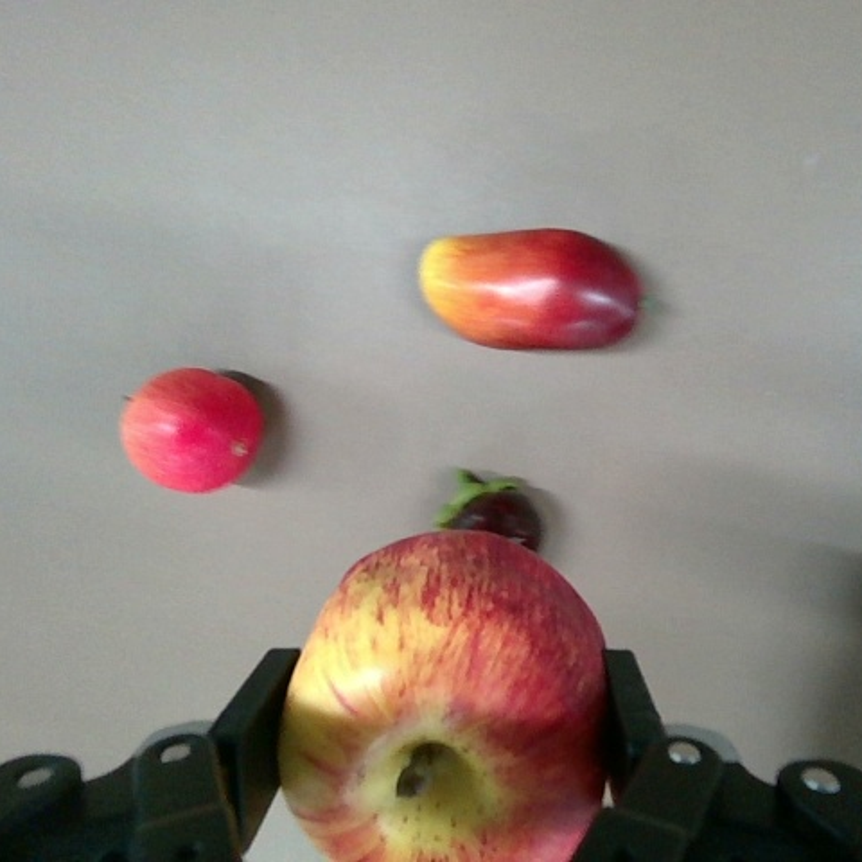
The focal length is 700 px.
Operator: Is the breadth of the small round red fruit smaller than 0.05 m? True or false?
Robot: false
